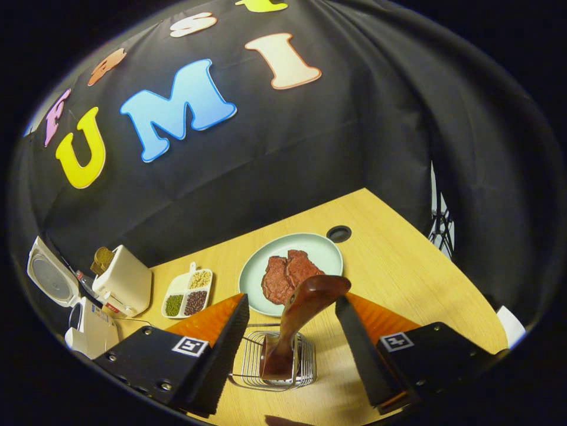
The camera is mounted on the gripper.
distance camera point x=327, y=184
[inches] ~23.8 inches.
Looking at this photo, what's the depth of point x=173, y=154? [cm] ~50.7 centimeters.
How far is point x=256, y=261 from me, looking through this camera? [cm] ~39.5 centimeters.
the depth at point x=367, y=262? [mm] ~299 millimeters.
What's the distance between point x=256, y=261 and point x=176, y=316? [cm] ~24.7 centimeters.
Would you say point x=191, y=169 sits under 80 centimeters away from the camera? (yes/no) Yes.
